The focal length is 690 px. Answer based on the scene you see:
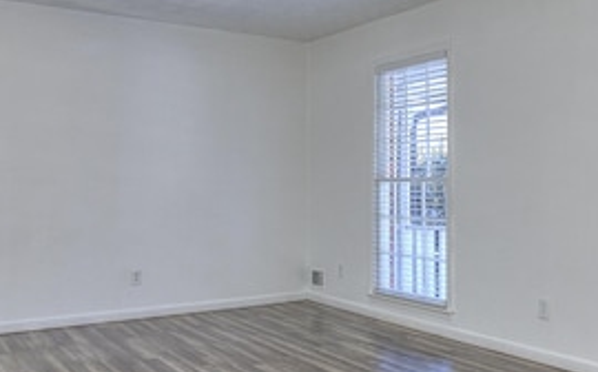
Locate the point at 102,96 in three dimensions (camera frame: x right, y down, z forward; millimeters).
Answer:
(-1625, -759, 6256)

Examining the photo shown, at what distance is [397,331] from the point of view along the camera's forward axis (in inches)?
218

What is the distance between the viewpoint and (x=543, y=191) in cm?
441

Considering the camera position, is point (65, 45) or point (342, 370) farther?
point (65, 45)

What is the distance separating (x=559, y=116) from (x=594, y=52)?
0.47m

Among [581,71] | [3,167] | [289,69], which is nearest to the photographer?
[581,71]

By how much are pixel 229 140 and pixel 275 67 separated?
90cm

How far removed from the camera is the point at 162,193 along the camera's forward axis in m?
6.49

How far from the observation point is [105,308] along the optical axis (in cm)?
624

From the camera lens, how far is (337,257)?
6.76 meters

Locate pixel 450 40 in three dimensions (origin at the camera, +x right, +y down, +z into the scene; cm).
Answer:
(119, -113, 526)

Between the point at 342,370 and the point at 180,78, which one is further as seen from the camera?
the point at 180,78

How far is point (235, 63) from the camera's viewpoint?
270 inches

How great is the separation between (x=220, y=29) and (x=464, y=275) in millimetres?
3317

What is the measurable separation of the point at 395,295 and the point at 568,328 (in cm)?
190

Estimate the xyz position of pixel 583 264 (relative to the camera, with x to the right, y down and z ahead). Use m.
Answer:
(1.79, 0.49, 4.10)

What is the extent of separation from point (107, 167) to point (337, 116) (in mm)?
2131

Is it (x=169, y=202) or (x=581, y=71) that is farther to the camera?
(x=169, y=202)

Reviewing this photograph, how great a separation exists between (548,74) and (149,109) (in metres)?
3.58

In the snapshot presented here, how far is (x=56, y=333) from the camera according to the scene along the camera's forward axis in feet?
19.1

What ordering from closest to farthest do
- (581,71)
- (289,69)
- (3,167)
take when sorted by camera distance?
(581,71), (3,167), (289,69)

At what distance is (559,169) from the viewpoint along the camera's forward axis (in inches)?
169

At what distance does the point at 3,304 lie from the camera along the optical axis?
586 centimetres
